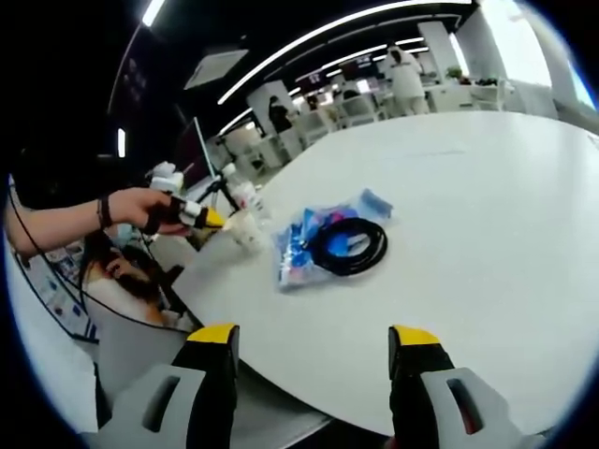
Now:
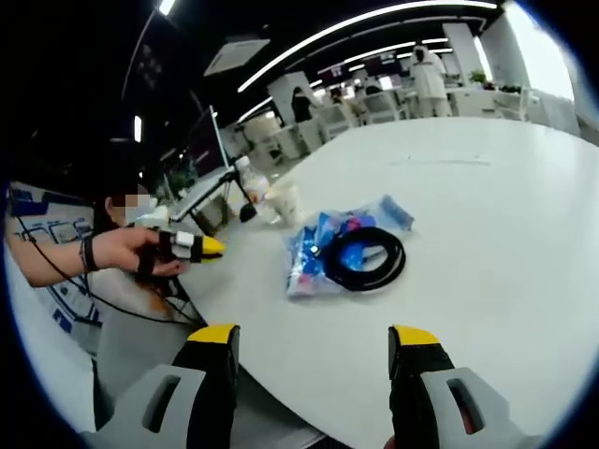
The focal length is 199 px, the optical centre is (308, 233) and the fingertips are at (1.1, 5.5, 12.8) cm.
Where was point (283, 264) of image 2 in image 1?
[273, 259]
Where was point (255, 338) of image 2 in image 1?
[253, 330]
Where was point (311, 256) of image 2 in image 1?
[299, 249]
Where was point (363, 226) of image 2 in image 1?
[346, 218]
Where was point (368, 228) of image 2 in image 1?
[350, 219]
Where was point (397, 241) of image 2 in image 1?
[378, 228]
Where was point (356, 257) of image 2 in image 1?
[341, 246]
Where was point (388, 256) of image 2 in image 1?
[371, 242]
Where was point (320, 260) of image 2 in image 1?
[308, 251]
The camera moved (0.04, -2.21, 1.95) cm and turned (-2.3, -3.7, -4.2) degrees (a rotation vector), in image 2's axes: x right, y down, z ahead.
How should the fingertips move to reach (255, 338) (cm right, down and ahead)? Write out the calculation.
Same point in image 1: (253, 330)
Lens distortion: too large to triangulate
Depth ≈ 24.4 cm
Right of the camera ≈ -7.5 cm
Down from the camera ≈ 14.7 cm
From the fingertips = (right, down, depth) - fingertips = (-7.5, 14.7, 24.4) - (1.1, 5.5, 12.8) = (-8.6, 9.2, 11.6) cm
Between the fingers? no
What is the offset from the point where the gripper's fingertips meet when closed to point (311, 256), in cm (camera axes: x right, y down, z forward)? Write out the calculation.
Same point in image 1: (299, 249)
Lens distortion: small
With the camera's turn undone = (299, 249) rotated by (2.3, 3.7, 4.2) degrees = (311, 241)
Shift in y = 241 - 256 = -15 px
Pixels from centre = 241 - 233 = 8 px
Depth = (focal length · move down - pixels from centre · move ahead) / shift = (199 · (-2.21) - 8 · 1.95) / (-15) = (-439.79 - 15.6) / (-15) = -455.39 / (-15) = 30.4 cm
Right of the camera = (x - centre x) · depth / focal length = (311 - 308) · 30.4 / 199 = 0.5 cm
Down from the camera = (y - centre y) · depth / focal length = (256 - 233) · 30.4 / 199 = 3.5 cm
From the fingertips = (right, down, depth) - fingertips = (0.5, 3.5, 30.4) - (1.1, 5.5, 12.8) = (-0.6, -2.0, 17.6) cm
Between the fingers? no
